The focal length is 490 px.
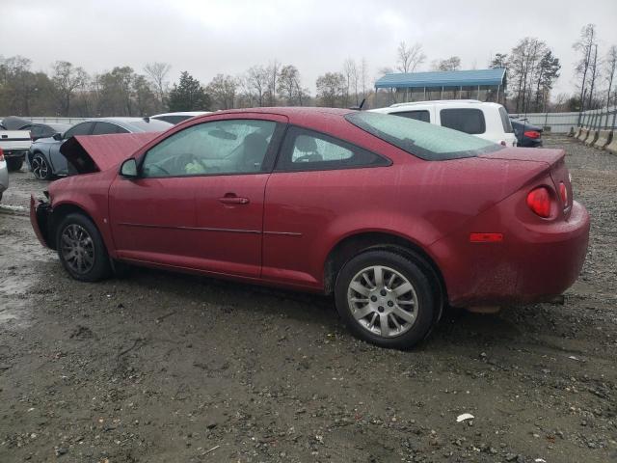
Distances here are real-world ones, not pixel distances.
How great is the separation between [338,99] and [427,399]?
63.7 m

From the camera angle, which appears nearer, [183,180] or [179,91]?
[183,180]

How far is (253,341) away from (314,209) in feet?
3.36

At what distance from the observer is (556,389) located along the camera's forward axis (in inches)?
109

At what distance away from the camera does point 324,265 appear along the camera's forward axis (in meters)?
3.37

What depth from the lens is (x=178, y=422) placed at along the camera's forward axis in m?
2.57

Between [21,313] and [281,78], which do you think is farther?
[281,78]

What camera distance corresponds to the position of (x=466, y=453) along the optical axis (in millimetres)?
2277

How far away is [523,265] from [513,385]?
2.24ft

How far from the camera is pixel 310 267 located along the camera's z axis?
342 centimetres

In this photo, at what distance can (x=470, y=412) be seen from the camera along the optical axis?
258 centimetres

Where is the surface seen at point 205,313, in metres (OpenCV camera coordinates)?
(-0.83, 0.66, 3.97)

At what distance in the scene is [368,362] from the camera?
3111 millimetres

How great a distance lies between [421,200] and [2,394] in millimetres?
2727

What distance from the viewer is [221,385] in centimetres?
291

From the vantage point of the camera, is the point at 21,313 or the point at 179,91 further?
the point at 179,91

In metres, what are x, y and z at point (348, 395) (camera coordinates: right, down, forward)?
(0.22, 0.92, 2.76)

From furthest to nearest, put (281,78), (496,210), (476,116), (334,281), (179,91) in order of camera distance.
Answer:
1. (281,78)
2. (179,91)
3. (476,116)
4. (334,281)
5. (496,210)

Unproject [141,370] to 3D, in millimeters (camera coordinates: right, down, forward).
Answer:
(-1050, 874, 3098)

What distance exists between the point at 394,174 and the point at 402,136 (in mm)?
420

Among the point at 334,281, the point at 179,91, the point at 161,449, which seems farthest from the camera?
the point at 179,91

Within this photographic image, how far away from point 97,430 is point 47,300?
2243 mm

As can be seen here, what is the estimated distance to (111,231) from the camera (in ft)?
14.5
